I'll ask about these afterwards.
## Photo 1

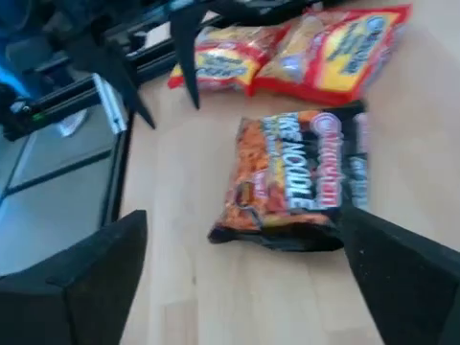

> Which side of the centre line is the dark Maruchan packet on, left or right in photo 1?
right
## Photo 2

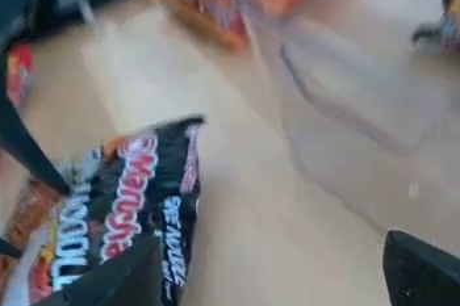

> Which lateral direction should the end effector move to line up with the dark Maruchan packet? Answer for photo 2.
left
